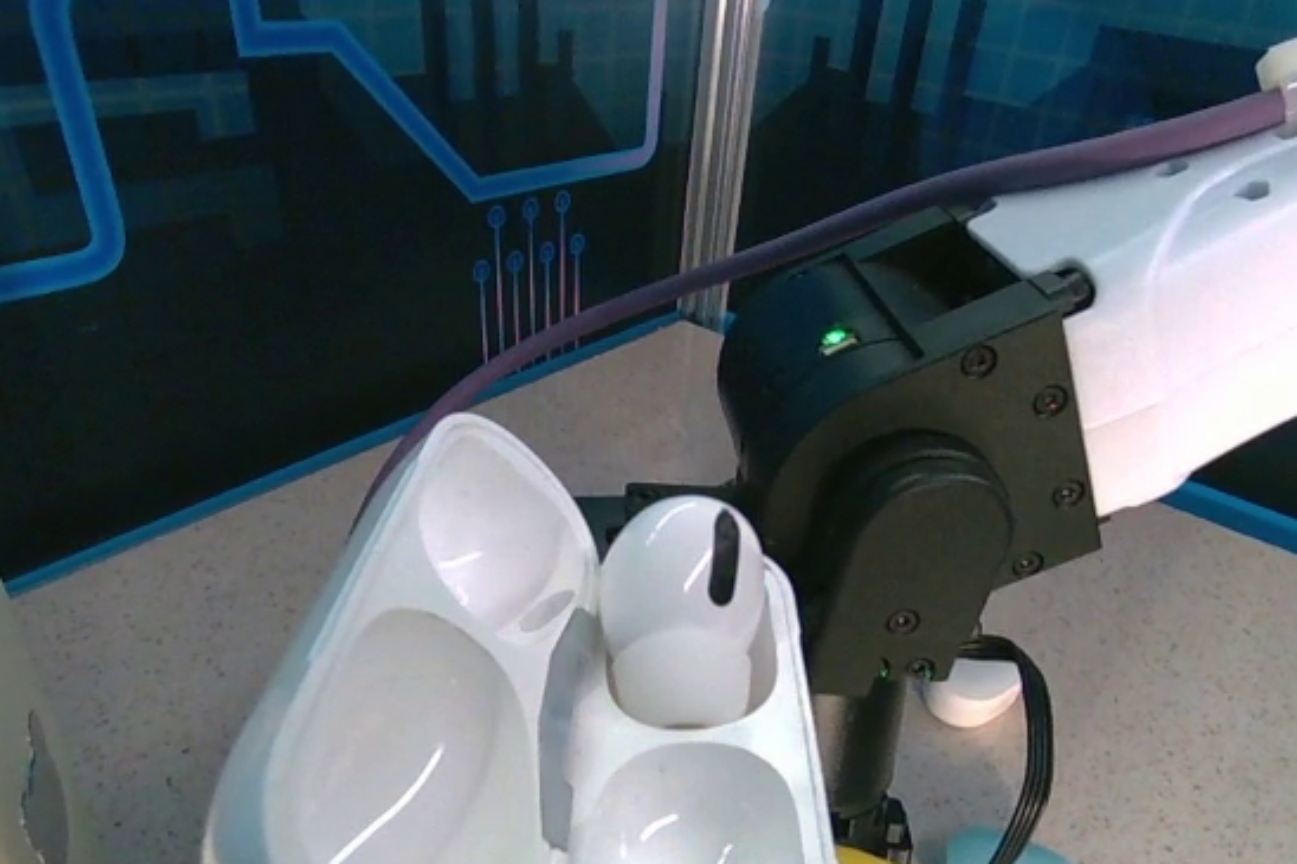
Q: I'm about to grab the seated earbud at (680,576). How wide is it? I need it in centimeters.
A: 1.4 cm.
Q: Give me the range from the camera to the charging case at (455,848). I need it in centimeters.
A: 6.0 cm.
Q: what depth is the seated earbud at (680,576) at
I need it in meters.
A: 0.081 m.
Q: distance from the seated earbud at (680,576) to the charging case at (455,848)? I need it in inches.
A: 1.2 in.
